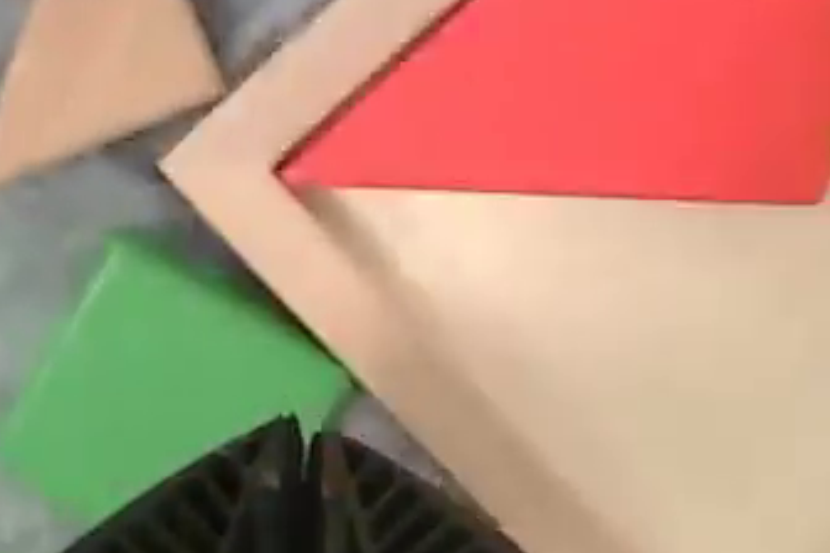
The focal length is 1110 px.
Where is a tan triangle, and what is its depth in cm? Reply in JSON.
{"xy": [109, 58], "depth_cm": 13.3}
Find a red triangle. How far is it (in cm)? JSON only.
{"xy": [653, 50], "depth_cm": 13.6}
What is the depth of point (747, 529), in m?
0.160
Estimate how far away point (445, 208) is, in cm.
14.6
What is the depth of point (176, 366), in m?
0.140
